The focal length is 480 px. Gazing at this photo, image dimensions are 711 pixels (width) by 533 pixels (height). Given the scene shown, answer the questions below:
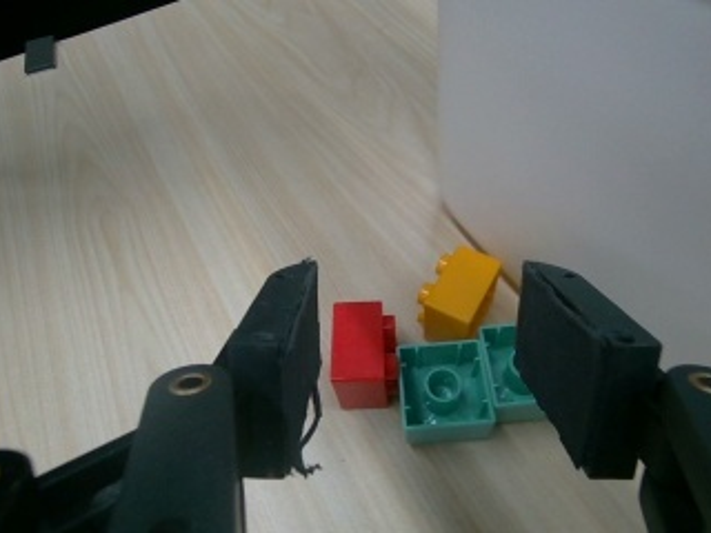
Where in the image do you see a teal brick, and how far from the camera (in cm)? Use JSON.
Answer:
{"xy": [445, 389], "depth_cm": 17.9}

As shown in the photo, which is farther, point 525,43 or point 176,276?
point 176,276

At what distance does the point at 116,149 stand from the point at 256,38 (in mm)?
135

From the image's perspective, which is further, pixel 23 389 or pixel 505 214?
pixel 23 389

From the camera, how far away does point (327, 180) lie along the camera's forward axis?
0.267m

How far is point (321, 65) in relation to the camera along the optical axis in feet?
1.083

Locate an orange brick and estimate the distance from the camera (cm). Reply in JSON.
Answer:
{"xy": [456, 292], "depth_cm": 18.2}

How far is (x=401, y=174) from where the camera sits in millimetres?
264

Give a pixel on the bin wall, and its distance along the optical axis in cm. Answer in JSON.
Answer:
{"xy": [661, 167], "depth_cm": 10.8}

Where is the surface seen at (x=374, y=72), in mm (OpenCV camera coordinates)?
(13, -129, 320)

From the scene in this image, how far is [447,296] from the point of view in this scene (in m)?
0.181

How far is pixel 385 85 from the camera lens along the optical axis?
0.310 meters

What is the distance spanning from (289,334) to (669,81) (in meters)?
0.091

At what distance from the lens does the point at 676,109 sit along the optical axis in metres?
0.097

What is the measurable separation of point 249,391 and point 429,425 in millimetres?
105

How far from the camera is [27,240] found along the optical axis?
0.264 m

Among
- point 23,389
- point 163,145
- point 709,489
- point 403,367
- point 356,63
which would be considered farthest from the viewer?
point 356,63

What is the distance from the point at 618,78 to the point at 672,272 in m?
0.053

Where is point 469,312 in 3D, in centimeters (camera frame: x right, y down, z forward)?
(4.2, 1.7, 17.6)

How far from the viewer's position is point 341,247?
0.785ft

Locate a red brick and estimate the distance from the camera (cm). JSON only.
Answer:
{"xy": [358, 354], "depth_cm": 17.2}
